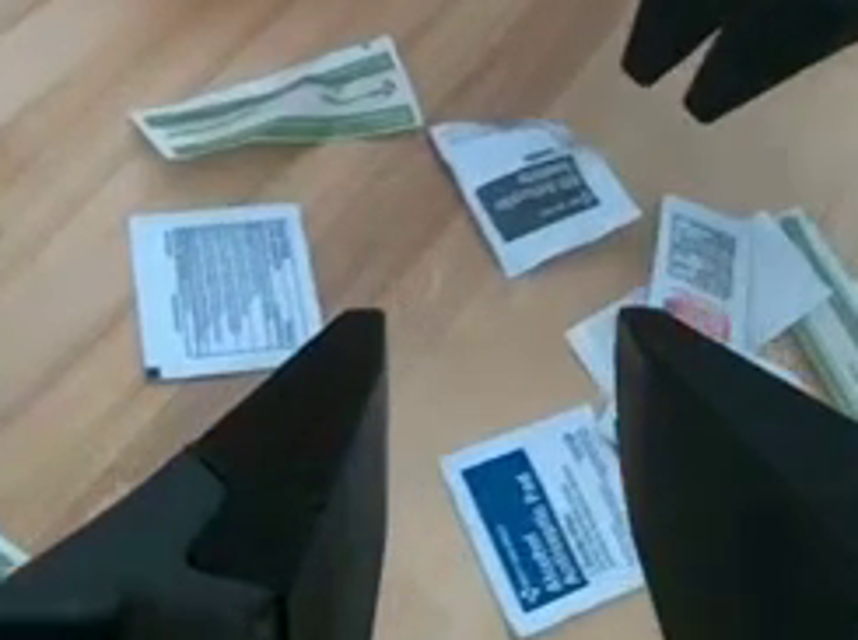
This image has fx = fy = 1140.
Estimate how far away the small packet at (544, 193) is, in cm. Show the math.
Real size ≈ 4.6 cm
Edges: (506, 123), (573, 246)
Size in the image = √((573 − 506)² + (246 − 123)²) = 140 px
Depth = focal length × real size ÷ size in the image = 1140 × 4.6 ÷ 140 = 37.5 cm
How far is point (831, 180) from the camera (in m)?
0.393
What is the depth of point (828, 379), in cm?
34.7
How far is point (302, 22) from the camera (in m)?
0.374
